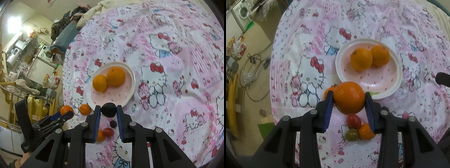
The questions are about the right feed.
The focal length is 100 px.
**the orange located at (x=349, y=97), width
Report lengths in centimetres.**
Looks like 3.5 centimetres.

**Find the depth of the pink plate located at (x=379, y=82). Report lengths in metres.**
It's 0.262 metres away.

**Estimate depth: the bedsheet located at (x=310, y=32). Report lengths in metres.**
Somewhere near 0.294 metres.

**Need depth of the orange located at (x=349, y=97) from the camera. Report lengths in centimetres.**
Looks like 10.1 centimetres.

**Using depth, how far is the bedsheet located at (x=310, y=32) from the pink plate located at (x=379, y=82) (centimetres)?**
Estimated: 27.3 centimetres.

